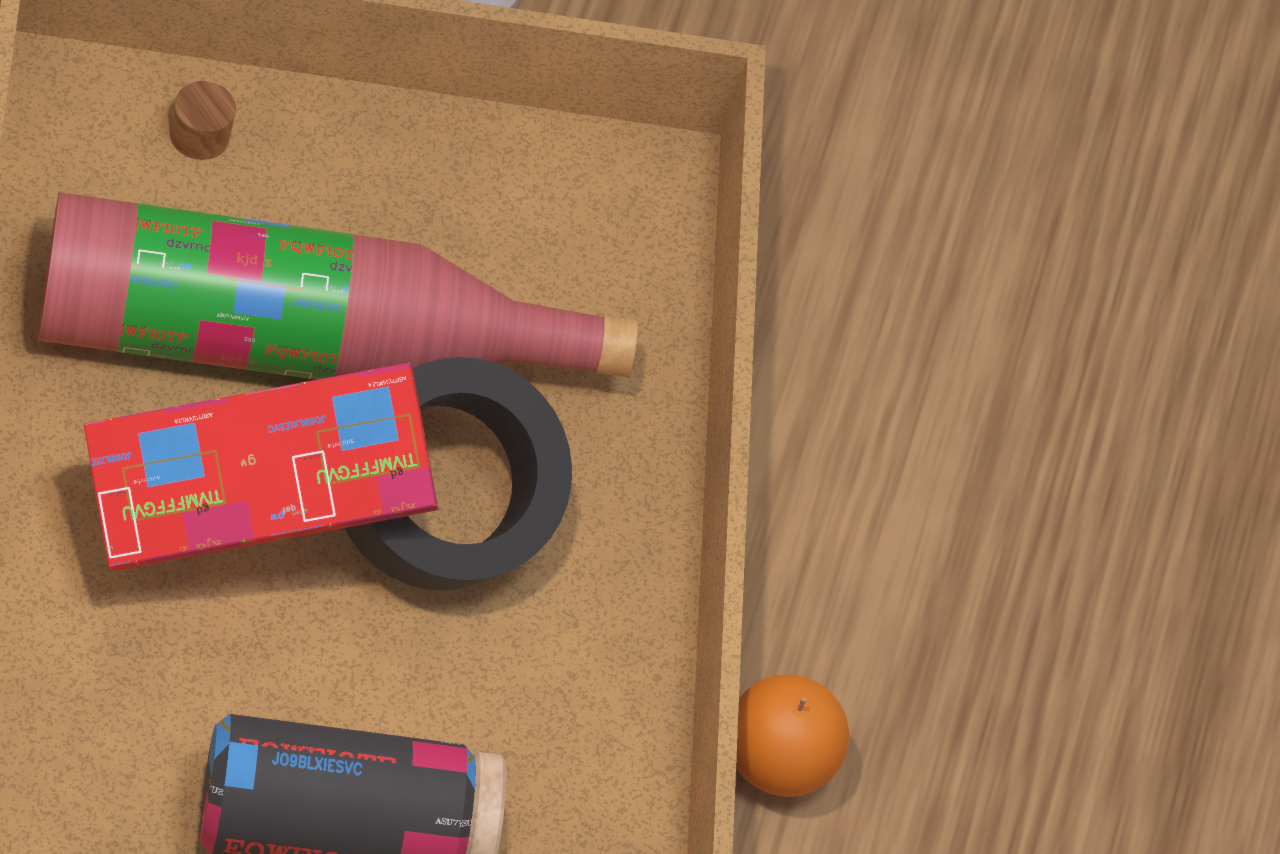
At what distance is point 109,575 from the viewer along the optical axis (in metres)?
2.628

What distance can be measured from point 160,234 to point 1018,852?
1.742 ft

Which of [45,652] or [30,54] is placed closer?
[45,652]

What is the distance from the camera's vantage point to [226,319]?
2648 millimetres

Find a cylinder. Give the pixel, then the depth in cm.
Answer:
(202, 120), 274.8 cm

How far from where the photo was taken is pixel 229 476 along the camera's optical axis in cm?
257.7

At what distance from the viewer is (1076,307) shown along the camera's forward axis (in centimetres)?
282.7

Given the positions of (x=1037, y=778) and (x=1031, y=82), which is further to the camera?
(x=1031, y=82)

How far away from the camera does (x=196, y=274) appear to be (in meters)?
2.643

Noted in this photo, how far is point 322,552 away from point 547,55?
31.0cm

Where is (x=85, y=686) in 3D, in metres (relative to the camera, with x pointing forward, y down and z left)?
(2.593, 0.128, 0.273)

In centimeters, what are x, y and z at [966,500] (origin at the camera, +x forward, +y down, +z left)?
(275.0, 3.8, -17.0)

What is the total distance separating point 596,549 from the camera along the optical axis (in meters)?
2.689

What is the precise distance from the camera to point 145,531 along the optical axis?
257.4 centimetres

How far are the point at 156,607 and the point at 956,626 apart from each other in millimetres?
412

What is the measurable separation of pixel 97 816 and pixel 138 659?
9.0cm

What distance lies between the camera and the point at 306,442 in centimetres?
257.8

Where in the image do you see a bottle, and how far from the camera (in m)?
(291, 298), 2.649 m
